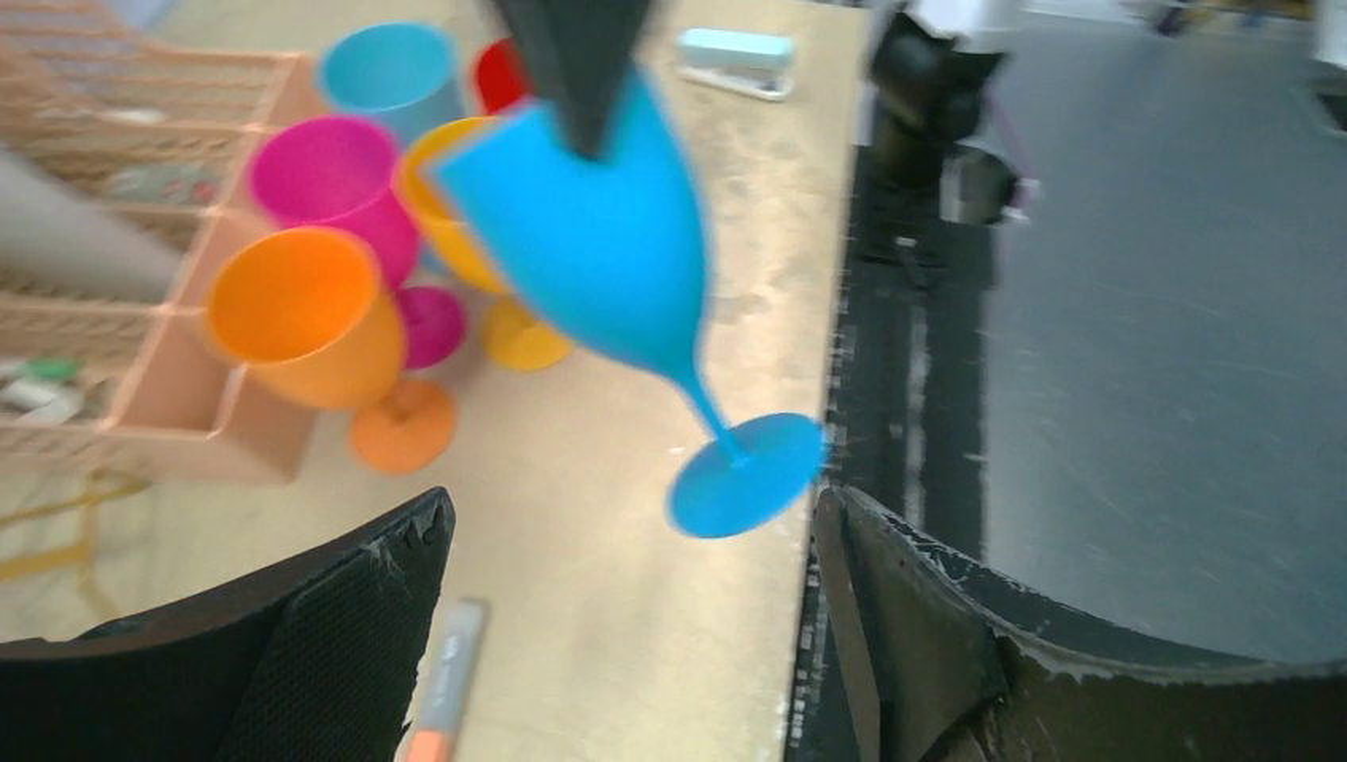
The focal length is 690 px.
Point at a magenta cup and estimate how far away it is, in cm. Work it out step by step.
Location: (320, 175)
Opposite edges: (268, 141), (412, 222)
Size in pixels = sqrt((412 - 268)^2 + (222 - 141)^2) = 165 px
Physical size ≈ 9.2 cm
Depth = focal length * physical size / size in pixels = 690 * 9.2 / 165 = 38.5 cm
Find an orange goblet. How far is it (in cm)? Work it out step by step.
Location: (301, 313)
Opposite edges: (299, 402), (385, 291)
Size in pixels = sqrt((385 - 299)^2 + (402 - 291)^2) = 140 px
Physical size ≈ 7.4 cm
Depth = focal length * physical size / size in pixels = 690 * 7.4 / 140 = 36.5 cm
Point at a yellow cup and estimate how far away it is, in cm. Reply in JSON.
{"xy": [409, 178], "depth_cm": 37.8}
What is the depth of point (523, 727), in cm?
40.0
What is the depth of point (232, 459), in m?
0.42
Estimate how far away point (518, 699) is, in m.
0.41
